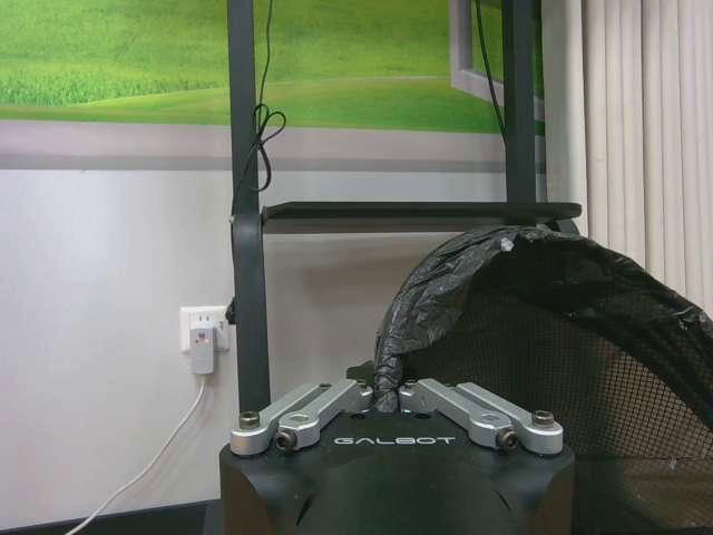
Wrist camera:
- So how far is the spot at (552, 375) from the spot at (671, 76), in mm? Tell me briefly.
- Roughly 875mm.
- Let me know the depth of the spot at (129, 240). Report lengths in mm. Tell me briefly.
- It's roughly 795mm from the lens.
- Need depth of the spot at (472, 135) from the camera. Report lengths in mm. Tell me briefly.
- I'd estimate 937mm.
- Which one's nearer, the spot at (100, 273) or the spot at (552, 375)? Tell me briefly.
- The spot at (552, 375) is closer to the camera.
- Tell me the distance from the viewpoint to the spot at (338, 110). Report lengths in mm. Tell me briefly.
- Somewhere near 872mm.
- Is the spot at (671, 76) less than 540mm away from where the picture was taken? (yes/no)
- no
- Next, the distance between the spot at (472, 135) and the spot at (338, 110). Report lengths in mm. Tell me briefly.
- About 294mm, straight-line.
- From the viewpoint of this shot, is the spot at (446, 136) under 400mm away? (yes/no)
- no
